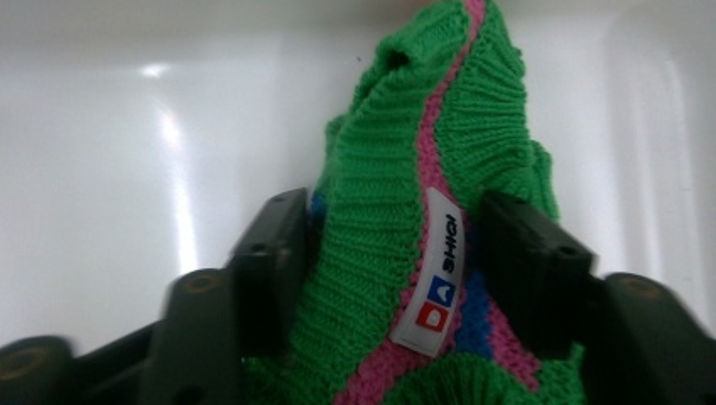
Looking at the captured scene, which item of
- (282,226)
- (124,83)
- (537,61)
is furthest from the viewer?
(537,61)

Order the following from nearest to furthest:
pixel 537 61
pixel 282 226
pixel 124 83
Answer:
1. pixel 282 226
2. pixel 124 83
3. pixel 537 61

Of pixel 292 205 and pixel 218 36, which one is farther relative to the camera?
pixel 218 36

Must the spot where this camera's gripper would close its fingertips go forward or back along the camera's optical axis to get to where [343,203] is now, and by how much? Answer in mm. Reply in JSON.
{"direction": "back", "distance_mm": 32}

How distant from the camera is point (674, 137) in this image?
134mm

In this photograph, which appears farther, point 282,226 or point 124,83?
point 124,83

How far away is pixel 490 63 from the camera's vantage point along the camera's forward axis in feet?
0.275

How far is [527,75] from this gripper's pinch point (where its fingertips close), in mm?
72

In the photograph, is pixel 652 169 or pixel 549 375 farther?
pixel 652 169

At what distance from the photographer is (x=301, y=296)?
8.0 cm

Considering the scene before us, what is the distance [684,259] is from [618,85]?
69 millimetres

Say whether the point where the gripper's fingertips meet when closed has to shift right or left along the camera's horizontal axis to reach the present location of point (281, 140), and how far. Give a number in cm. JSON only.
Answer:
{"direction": "left", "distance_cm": 3.2}

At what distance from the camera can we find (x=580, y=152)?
0.423 feet

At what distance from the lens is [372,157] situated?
8.0 cm

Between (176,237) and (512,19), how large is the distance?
0.425 feet

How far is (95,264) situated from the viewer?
0.105 meters

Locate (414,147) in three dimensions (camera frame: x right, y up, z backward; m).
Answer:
(0.013, 0.012, -0.081)

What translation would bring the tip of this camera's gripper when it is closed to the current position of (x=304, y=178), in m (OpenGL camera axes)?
(-0.025, 0.014, -0.002)

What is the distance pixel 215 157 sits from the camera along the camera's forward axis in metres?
0.110

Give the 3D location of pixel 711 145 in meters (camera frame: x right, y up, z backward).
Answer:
(0.126, 0.020, -0.130)

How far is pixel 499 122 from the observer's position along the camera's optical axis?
0.086 metres

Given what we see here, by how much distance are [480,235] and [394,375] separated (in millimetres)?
37

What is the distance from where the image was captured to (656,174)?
0.133m

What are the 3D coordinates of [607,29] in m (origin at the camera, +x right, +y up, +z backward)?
(0.089, 0.061, -0.129)

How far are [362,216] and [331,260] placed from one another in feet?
0.038

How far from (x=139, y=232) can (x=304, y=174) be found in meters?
0.051
